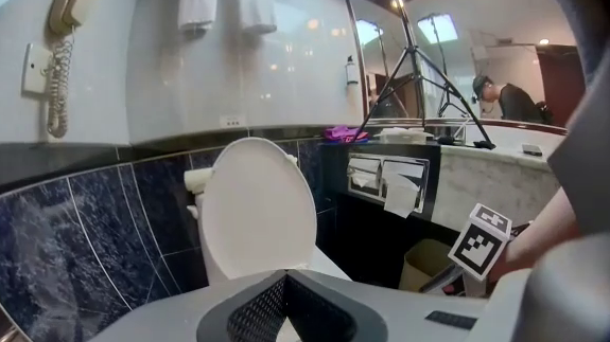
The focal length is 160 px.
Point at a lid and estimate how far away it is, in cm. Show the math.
Position in the image: (258, 218)
Opposite edges: (201, 214), (311, 196)
Size in pixels = √((311 − 201)² + (214 − 196)²) = 111 px
Actual size ≈ 34.1 cm
Distance from the camera = focal length × actual size / size in pixels = 160 × 34.1 / 111 = 49.2 cm
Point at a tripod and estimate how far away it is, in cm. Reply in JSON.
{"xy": [387, 92], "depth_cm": 56.6}
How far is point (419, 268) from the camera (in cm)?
67.0
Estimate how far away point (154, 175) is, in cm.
50.7
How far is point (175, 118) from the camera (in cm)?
49.6
